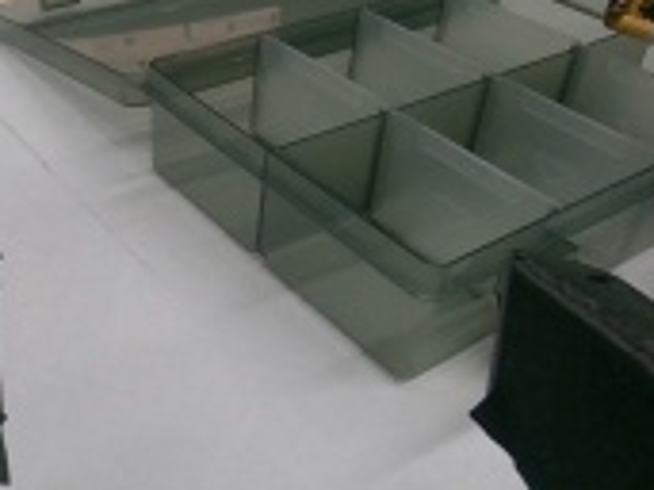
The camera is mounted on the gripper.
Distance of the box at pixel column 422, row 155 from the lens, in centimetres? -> 26.1 centimetres
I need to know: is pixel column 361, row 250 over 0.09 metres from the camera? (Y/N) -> Y
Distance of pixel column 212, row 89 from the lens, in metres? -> 0.297 metres
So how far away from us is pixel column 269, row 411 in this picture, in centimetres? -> 21.5 centimetres
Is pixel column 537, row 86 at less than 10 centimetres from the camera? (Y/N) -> N
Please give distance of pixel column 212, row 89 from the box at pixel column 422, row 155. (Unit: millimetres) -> 83 millimetres
